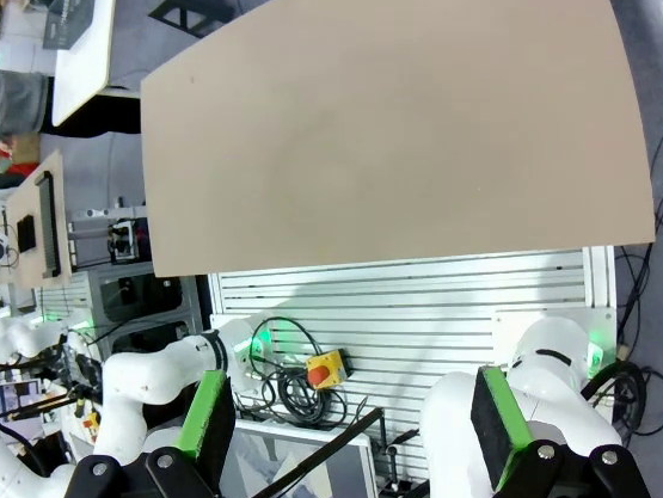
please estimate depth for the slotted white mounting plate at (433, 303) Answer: 861 millimetres.
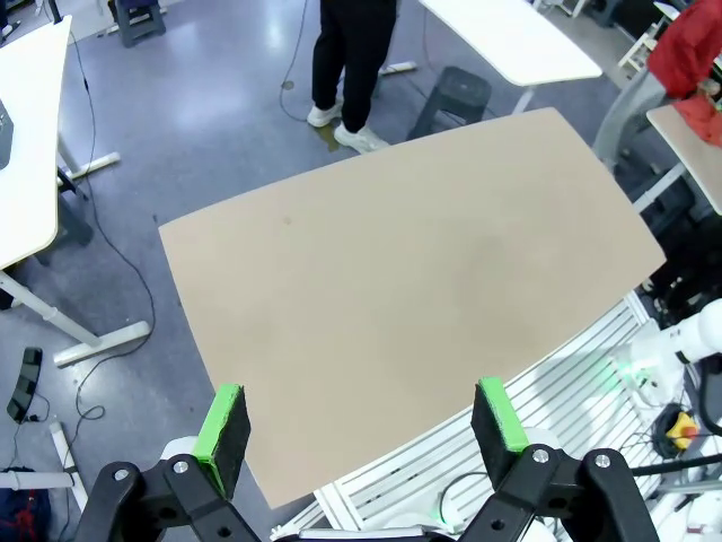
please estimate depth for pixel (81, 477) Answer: 1261 millimetres.
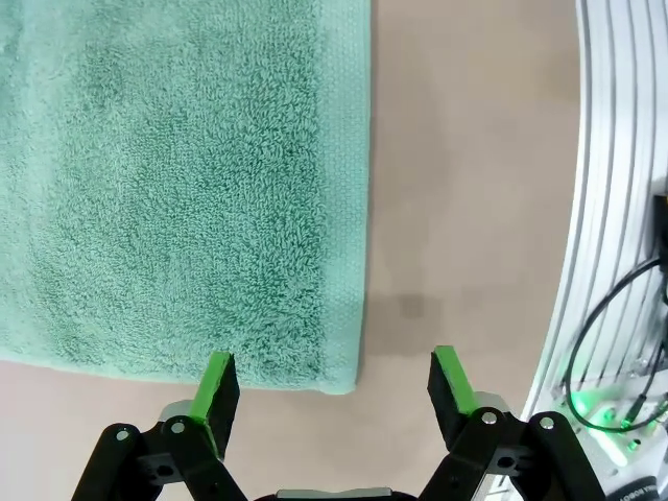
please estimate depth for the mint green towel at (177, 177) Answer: 140 millimetres.
